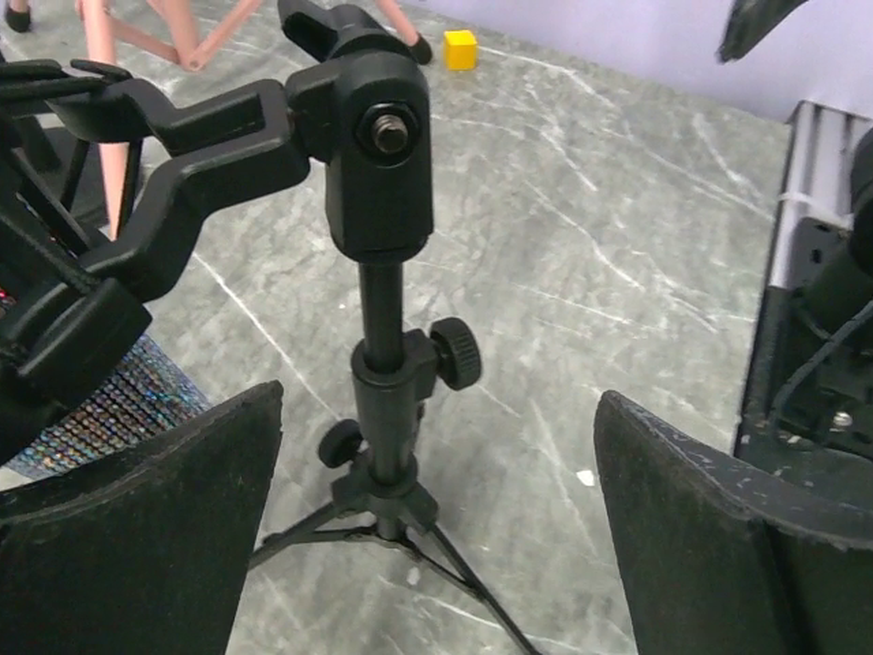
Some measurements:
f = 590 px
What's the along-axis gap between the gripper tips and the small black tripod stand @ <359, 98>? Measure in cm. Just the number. 0.7
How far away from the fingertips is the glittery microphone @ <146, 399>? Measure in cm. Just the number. 6.9
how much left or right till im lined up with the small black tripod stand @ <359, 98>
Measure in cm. left 1.0
